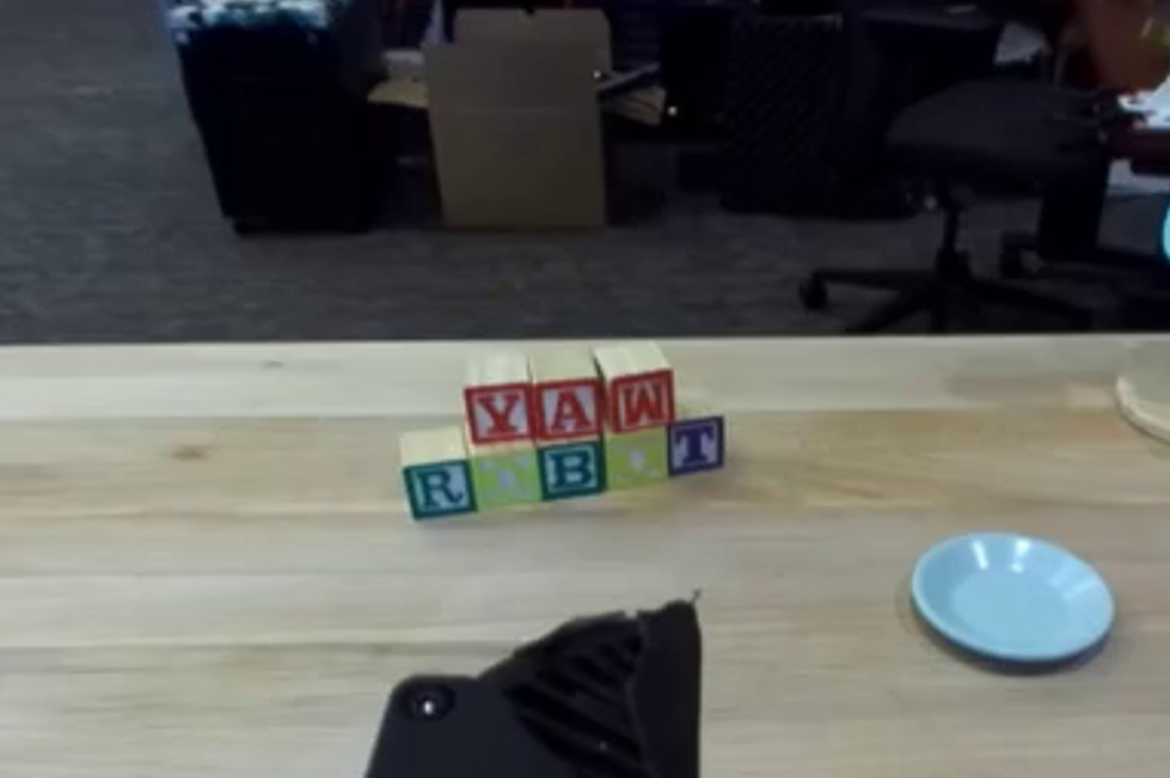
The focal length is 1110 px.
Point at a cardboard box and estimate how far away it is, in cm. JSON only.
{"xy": [509, 78], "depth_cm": 292.4}
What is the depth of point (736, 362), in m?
0.640
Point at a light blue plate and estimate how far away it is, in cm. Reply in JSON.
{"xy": [1012, 598], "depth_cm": 46.1}
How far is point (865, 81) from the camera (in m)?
2.219
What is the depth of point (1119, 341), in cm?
65.8
